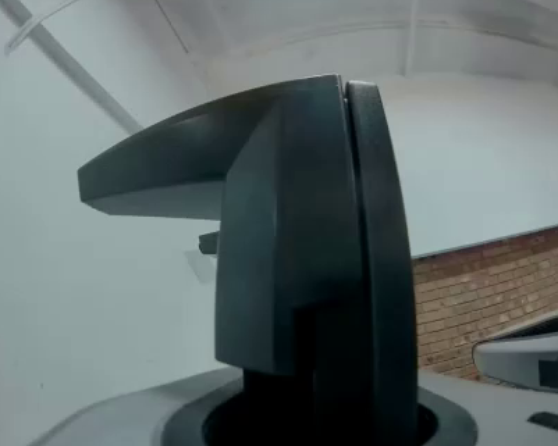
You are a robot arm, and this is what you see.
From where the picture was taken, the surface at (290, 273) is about sixty-six millimetres away.
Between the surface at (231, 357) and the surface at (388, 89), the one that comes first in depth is the surface at (231, 357).
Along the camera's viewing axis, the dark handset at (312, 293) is sixty-one millimetres out.
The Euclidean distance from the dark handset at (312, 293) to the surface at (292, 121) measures sixty-six millimetres.
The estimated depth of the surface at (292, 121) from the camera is eighty-two millimetres.
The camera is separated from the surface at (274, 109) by eighty-eight millimetres.
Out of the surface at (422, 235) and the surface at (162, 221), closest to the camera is the surface at (422, 235).
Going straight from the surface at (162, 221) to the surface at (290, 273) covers one thousand two hundred nine millimetres.
